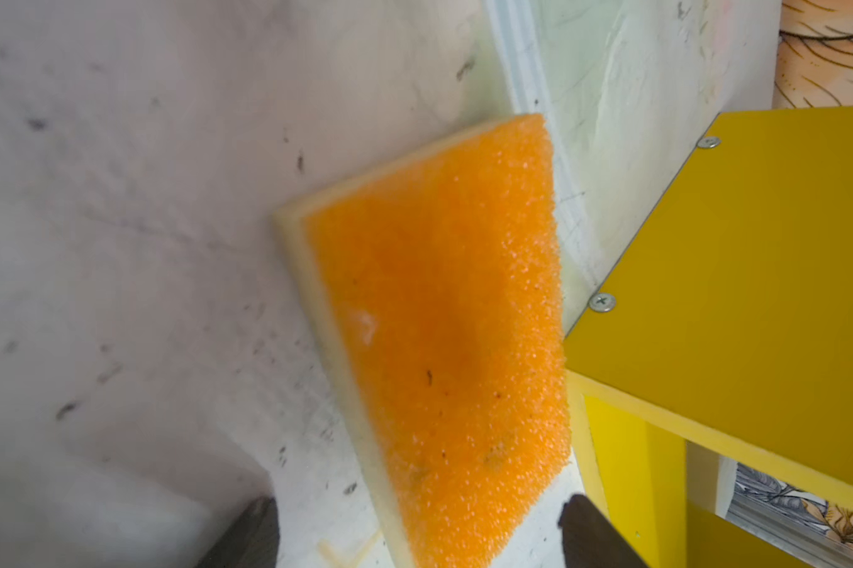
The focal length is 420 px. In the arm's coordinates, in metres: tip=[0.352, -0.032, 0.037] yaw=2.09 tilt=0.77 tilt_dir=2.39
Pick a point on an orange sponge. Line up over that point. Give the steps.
Orange sponge: at (423, 250)
Where the gripper would land: (390, 502)
Error right in the picture ≈ 0.006 m
Error up in the picture ≈ 0.057 m
Picture right, in the arm's axes = (cos(yaw), sin(yaw)) = (cos(2.09), sin(2.09)) = (-0.496, 0.868)
Picture up, in the arm's axes = (-sin(yaw), cos(yaw)) = (-0.868, -0.496)
Move = error right · picture right + error up · picture up = 0.006 · (-0.496, 0.868) + 0.057 · (-0.868, -0.496) = (-0.052, -0.023) m
New position = tip + move = (0.352, -0.032) + (-0.052, -0.023) = (0.300, -0.055) m
Length of the move = √((-0.052)² + (-0.023)²) = 0.057 m
Lined up before moving (within 0.02 m)? 0.057 ≥ 0.02, so no
